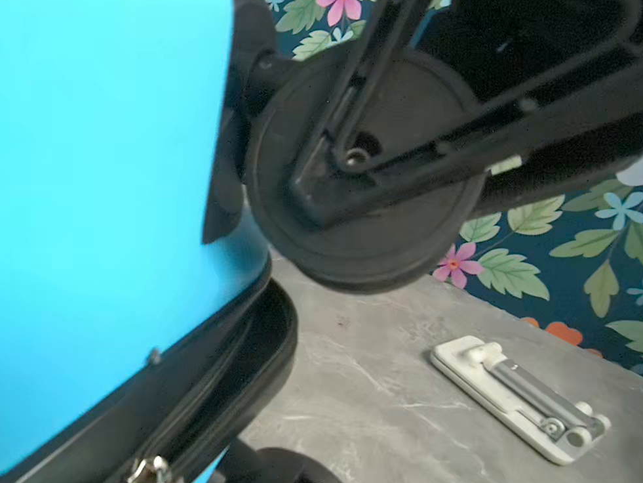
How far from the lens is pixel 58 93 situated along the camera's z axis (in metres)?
0.062

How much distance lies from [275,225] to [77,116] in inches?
2.42

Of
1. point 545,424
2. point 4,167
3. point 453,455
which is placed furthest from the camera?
point 545,424

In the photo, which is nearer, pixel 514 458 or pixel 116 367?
pixel 116 367

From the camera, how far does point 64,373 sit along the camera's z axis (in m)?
0.074

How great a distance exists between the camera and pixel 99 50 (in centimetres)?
6.8

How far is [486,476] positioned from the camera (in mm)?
333

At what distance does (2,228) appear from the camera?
0.180 feet

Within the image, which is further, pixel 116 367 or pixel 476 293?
pixel 476 293

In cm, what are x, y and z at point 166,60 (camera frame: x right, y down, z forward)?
(-3.0, -3.3, 8.2)

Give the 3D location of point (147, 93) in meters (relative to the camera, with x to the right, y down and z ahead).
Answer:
(-0.033, -0.027, 0.079)

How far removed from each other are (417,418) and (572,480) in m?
0.104

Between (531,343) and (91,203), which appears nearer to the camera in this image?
(91,203)

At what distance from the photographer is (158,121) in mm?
84

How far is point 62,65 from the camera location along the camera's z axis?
2.45 inches

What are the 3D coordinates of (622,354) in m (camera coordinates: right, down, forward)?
(0.287, 0.110, 0.559)

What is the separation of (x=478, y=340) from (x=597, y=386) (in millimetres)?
116

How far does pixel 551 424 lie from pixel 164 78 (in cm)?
39.4

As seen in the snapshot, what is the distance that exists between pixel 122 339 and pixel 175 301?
1.8 centimetres

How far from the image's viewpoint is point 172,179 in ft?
0.299

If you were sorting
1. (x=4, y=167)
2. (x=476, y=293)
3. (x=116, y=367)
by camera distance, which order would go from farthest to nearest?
(x=476, y=293) > (x=116, y=367) > (x=4, y=167)

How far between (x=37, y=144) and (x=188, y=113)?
0.038 metres

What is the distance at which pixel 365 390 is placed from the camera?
1.187 feet
